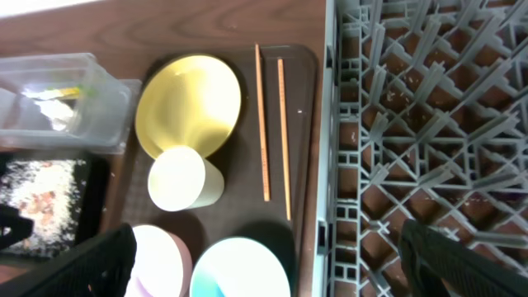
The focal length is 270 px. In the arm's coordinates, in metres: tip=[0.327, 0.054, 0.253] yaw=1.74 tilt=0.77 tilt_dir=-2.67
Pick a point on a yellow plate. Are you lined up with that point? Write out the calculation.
Yellow plate: at (190, 102)
Where the gripper would land, going straight down: (319, 234)
Error right in the image ~ -0.198 m
Error up in the image ~ 0.205 m
Image right, in the arm's axes = (cos(yaw), sin(yaw)) = (cos(1.74), sin(1.74)) = (-0.168, 0.986)
Image up, in the arm's axes = (-sin(yaw), cos(yaw)) = (-0.986, -0.168)
Move = error right * image right + error up * image up = -0.198 * (-0.168, 0.986) + 0.205 * (-0.986, -0.168) = (-0.169, -0.230) m
New position = tip + move = (0.327, 0.054) + (-0.169, -0.230) = (0.158, -0.176) m
Length of the move = sqrt((-0.169)**2 + (-0.230)**2) = 0.285 m
Lined up (within 0.02 m)? 0.285 >= 0.02, so no
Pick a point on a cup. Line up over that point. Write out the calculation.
Cup: at (186, 180)
Where the gripper would land, going straight down: (319, 234)
Error right in the image ~ -0.147 m
Error up in the image ~ 0.062 m
Image right, in the arm's axes = (cos(yaw), sin(yaw)) = (cos(1.74), sin(1.74)) = (-0.168, 0.986)
Image up, in the arm's axes = (-sin(yaw), cos(yaw)) = (-0.986, -0.168)
Move = error right * image right + error up * image up = -0.147 * (-0.168, 0.986) + 0.062 * (-0.986, -0.168) = (-0.036, -0.155) m
New position = tip + move = (0.327, 0.054) + (-0.036, -0.155) = (0.291, -0.101) m
Length of the move = sqrt((-0.036)**2 + (-0.155)**2) = 0.159 m
Lined up to begin with (within 0.02 m)? 0.159 >= 0.02, so no
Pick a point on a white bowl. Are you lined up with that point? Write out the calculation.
White bowl: at (239, 271)
Where the gripper would land, going straight down: (319, 234)
Error right in the image ~ -0.104 m
Error up in the image ~ -0.046 m
Image right, in the arm's axes = (cos(yaw), sin(yaw)) = (cos(1.74), sin(1.74)) = (-0.168, 0.986)
Image up, in the arm's axes = (-sin(yaw), cos(yaw)) = (-0.986, -0.168)
Move = error right * image right + error up * image up = -0.104 * (-0.168, 0.986) + (-0.046) * (-0.986, -0.168) = (0.063, -0.095) m
New position = tip + move = (0.327, 0.054) + (0.063, -0.095) = (0.390, -0.041) m
Length of the move = sqrt(0.063**2 + (-0.095)**2) = 0.114 m
Lined up (within 0.02 m)? 0.114 >= 0.02, so no
